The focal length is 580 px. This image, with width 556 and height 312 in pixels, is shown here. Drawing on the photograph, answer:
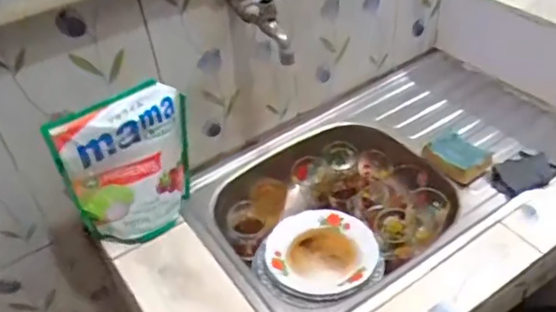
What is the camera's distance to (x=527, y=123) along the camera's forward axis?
3.505 ft

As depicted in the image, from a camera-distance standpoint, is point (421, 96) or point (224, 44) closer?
point (224, 44)

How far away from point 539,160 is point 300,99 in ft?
1.42

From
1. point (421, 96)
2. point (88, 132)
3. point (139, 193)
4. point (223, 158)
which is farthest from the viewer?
point (421, 96)

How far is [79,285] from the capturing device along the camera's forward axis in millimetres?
1049

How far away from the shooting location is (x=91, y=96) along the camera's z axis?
847 millimetres

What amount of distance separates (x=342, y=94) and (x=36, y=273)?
648 millimetres

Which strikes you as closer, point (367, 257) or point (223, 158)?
point (367, 257)

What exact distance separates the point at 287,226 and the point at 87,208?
0.33m

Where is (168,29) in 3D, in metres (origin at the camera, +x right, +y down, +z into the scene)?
(-0.162, -0.187, 0.849)

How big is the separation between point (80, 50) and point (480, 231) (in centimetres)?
65.1

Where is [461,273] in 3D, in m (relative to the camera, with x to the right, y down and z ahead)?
(0.266, 0.171, 0.833)

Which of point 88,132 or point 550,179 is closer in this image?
point 88,132

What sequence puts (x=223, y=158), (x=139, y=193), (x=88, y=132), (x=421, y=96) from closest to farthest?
(x=88, y=132) → (x=139, y=193) → (x=223, y=158) → (x=421, y=96)

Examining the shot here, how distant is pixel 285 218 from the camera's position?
98.8 cm

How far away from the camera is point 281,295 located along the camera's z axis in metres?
0.86

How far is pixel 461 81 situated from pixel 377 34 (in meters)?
0.23

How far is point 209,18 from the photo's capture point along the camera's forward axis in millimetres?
843

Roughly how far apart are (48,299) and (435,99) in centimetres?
83.2

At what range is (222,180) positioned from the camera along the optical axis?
0.99 meters

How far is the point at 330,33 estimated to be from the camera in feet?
3.41

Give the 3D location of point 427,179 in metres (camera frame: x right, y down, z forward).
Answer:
(0.253, 0.041, 0.974)

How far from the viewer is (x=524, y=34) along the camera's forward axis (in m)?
1.04
